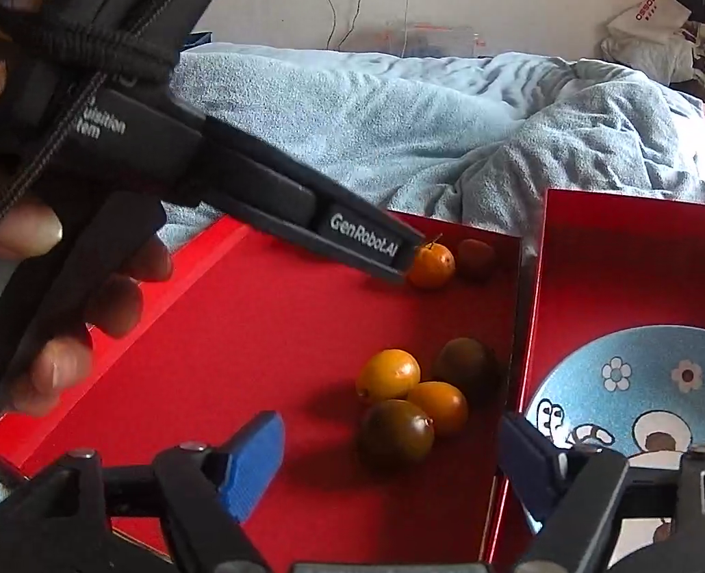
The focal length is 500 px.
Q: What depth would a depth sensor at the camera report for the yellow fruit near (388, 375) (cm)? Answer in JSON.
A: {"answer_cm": 27.5}
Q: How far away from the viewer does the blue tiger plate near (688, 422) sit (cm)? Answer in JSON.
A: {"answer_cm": 25.7}
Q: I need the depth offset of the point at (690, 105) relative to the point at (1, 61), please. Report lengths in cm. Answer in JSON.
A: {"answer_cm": 93.5}
